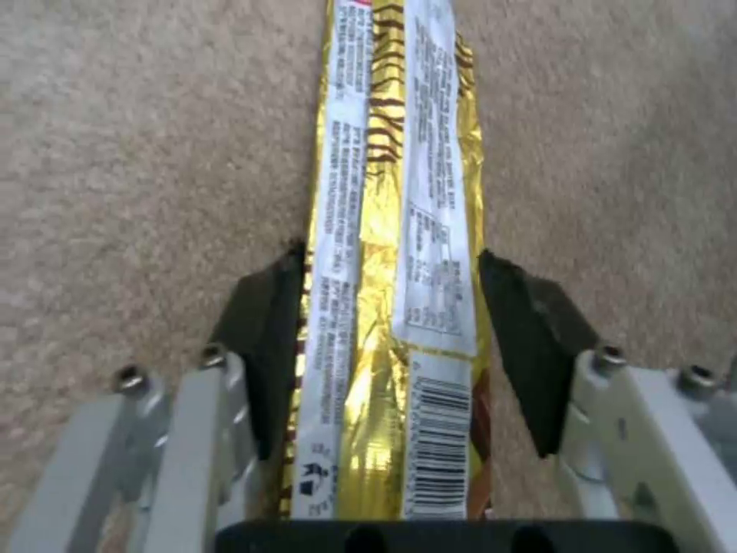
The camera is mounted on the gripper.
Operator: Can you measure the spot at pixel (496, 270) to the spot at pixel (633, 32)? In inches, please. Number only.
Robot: 7.2
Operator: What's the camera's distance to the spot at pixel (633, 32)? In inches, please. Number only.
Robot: 8.6
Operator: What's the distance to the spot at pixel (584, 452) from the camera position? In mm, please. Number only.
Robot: 85
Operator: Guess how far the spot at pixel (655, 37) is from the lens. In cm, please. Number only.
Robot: 22.3
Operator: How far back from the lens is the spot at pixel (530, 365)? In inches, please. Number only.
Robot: 4.0
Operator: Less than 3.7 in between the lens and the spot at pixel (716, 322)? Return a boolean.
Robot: False
